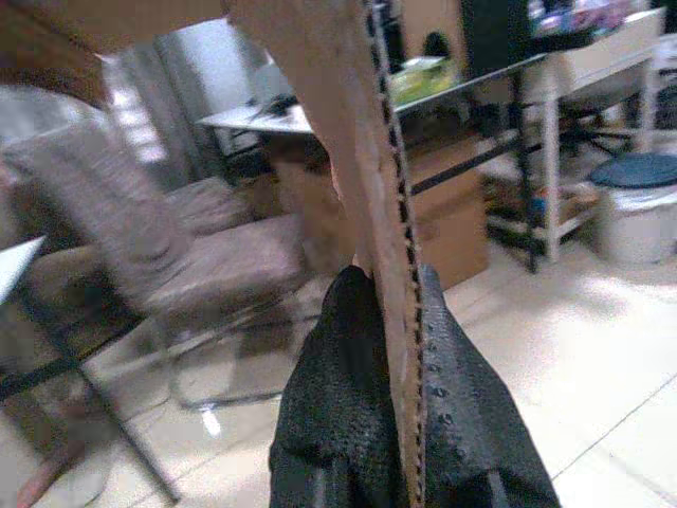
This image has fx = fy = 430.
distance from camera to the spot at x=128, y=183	120.1 cm
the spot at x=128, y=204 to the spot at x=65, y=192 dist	17.2 cm
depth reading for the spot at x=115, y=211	111.3 cm
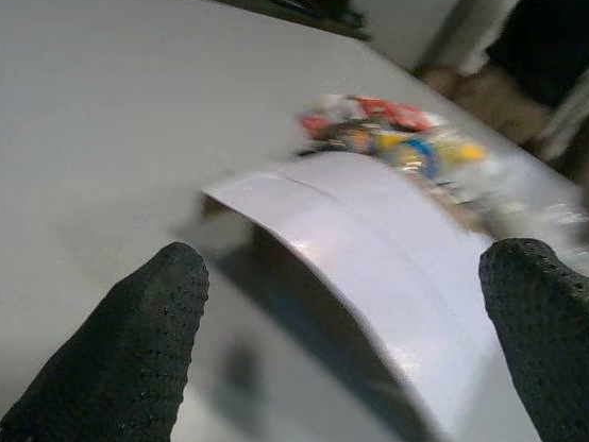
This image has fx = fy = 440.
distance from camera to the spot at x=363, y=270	20.3 cm
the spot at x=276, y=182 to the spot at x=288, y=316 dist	7.3 cm
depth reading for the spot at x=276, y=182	23.8 cm
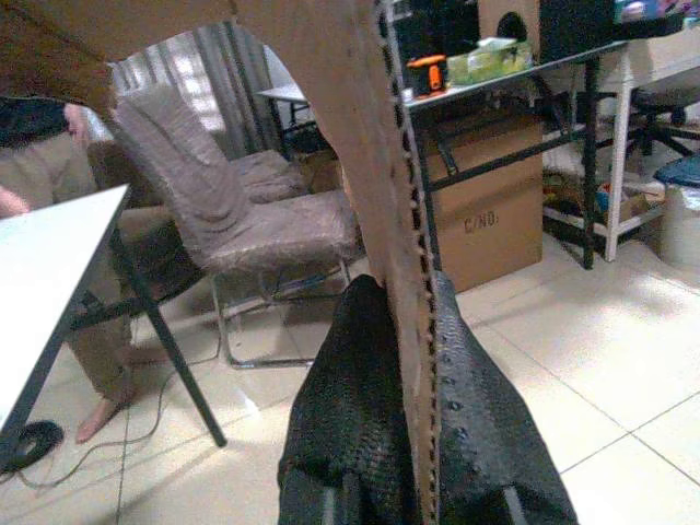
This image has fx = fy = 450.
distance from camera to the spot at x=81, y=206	84.4 cm
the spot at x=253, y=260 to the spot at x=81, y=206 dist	43.2 cm
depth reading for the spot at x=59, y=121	119.2 cm
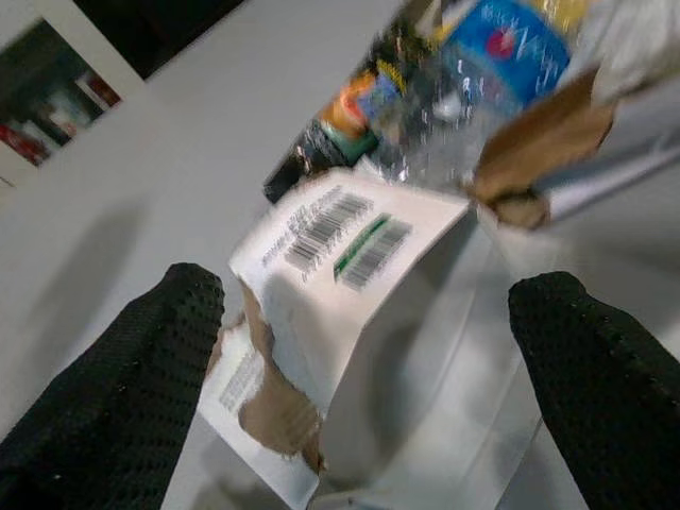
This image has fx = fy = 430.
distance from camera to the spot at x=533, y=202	15.5 cm
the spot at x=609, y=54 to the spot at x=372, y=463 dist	13.7 cm
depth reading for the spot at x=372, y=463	13.0 cm
